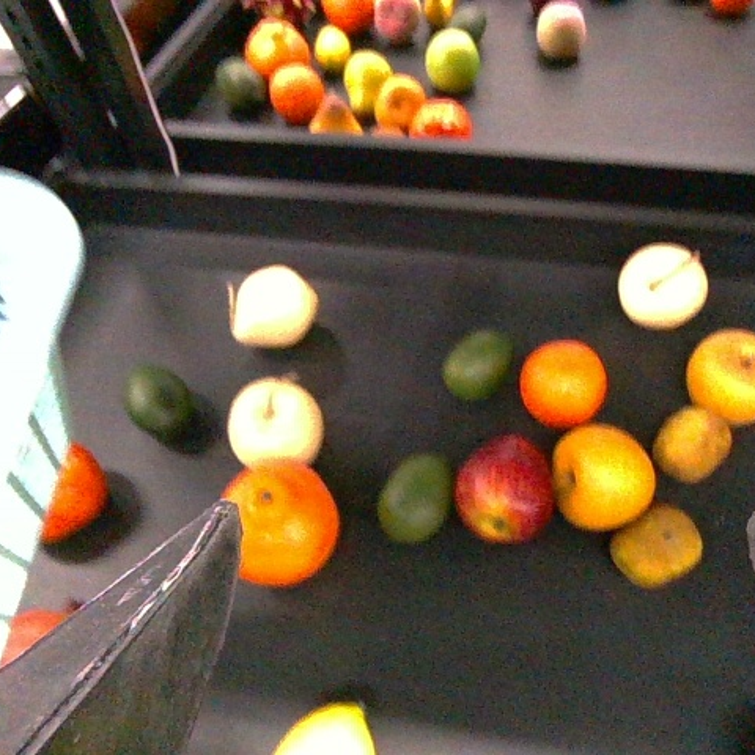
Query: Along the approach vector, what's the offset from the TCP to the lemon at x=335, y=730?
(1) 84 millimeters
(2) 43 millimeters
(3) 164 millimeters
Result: 3
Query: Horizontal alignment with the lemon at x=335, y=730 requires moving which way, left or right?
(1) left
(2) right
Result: 1
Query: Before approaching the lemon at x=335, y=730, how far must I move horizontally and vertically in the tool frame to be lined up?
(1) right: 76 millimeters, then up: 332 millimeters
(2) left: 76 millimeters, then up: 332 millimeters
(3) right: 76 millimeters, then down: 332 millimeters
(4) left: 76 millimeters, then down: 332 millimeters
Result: 4
